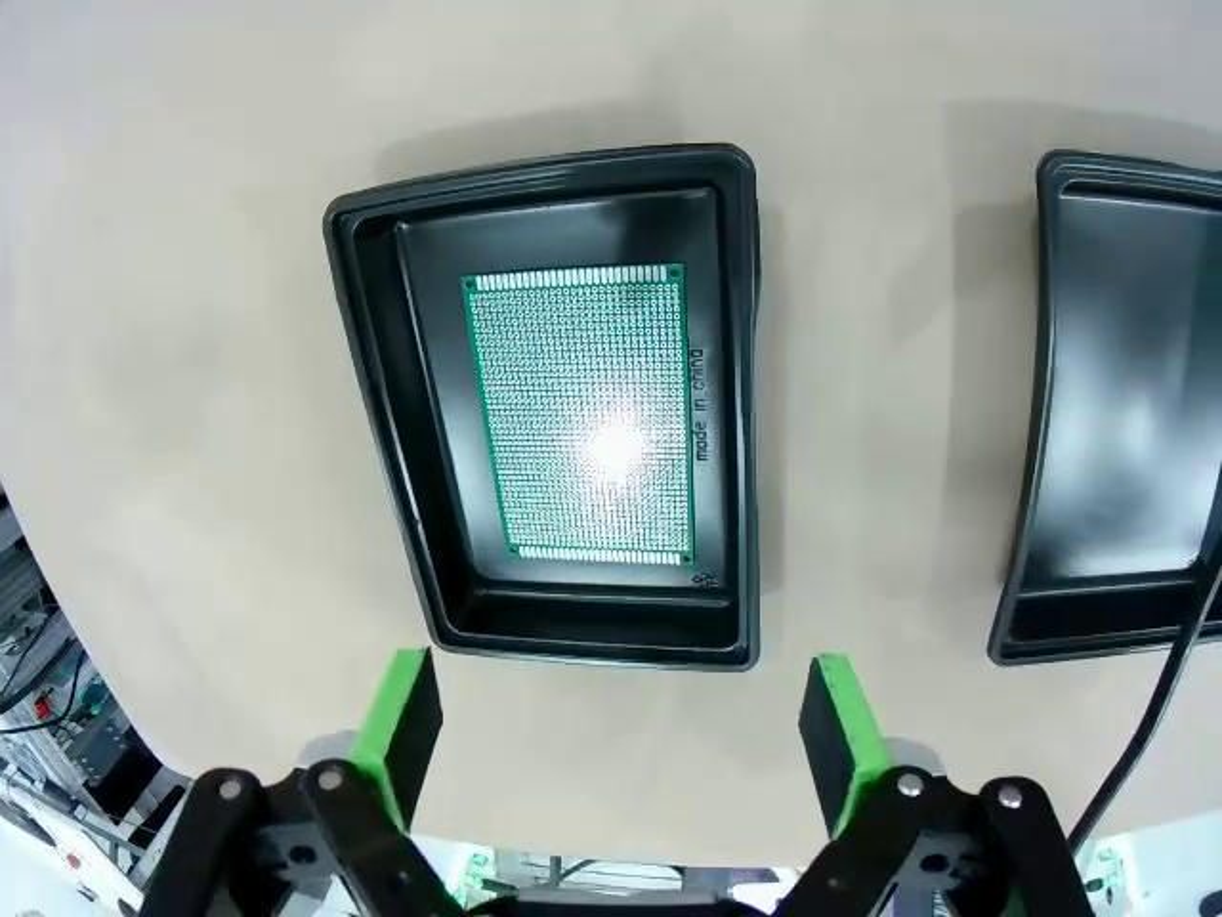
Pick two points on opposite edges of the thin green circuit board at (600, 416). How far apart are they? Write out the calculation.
Actual size ≈ 7.7 cm
Edge pixels: (485, 422), (686, 413)
Size in pixels = sqrt((686 - 485)^2 + (422 - 413)^2) = 201 px
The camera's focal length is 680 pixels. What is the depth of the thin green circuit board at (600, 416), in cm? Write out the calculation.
Depth = focal length * actual size / size in pixels = 680 * 7.7 / 201 = 26.0 cm
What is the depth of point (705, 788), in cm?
34.1
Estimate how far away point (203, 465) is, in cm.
30.3
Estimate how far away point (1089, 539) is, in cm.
23.4
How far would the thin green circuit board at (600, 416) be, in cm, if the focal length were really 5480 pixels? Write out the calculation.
Depth = focal length * actual size / size in pixels = 5480 * 7.7 / 201 = 209.9 cm
